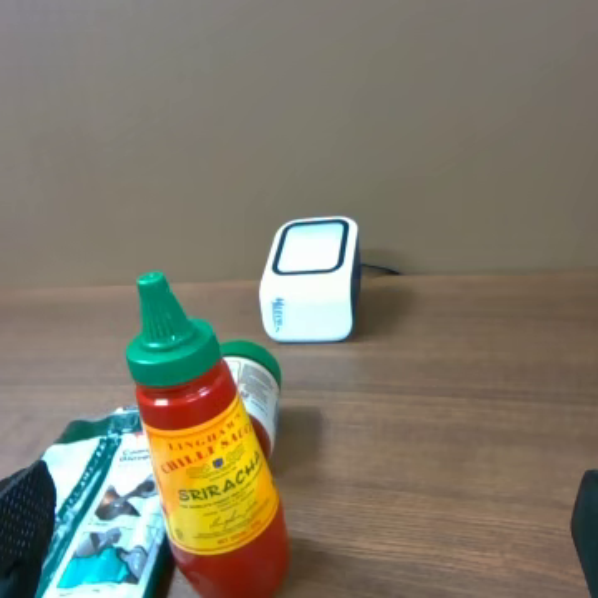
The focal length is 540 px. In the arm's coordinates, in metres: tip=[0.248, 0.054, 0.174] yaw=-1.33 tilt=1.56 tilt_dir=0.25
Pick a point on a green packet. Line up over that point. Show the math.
Green packet: at (110, 550)
Where the gripper would land: below the picture
Offset right in the picture ≈ -0.144 m
Offset up in the picture ≈ 0.142 m
Picture right, in the arm's axes = (cos(yaw), sin(yaw)) = (cos(-1.33), sin(-1.33)) = (0.238, -0.971)
Picture up, in the arm's axes = (-sin(yaw), cos(yaw)) = (0.971, 0.238)
Move = offset right * picture right + offset up * picture up = -0.144 * (0.238, -0.971) + 0.142 * (0.971, 0.238) = (0.104, 0.174) m
Goal = tip + move = (0.248, 0.054) + (0.104, 0.174) = (0.352, 0.228) m
Length of the move = sqrt(0.104^2 + 0.174^2) = 0.203 m
Lined up before the move (within 0.02 m)? 0.203 >= 0.02, so no
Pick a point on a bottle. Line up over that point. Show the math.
Bottle: at (225, 517)
Where the gripper would land: below the picture
Offset right in the picture ≈ -0.057 m
Offset up in the picture ≈ 0.104 m
Picture right, in the arm's axes = (cos(yaw), sin(yaw)) = (cos(-1.33), sin(-1.33)) = (0.238, -0.971)
Picture up, in the arm's axes = (-sin(yaw), cos(yaw)) = (0.971, 0.238)
Move = offset right * picture right + offset up * picture up = -0.057 * (0.238, -0.971) + 0.104 * (0.971, 0.238) = (0.087, 0.080) m
Goal = tip + move = (0.248, 0.054) + (0.087, 0.080) = (0.335, 0.134) m
Length of the move = sqrt(0.087^2 + 0.080^2) = 0.118 m
Lined up before the move (within 0.02 m)? 0.118 >= 0.02, so no
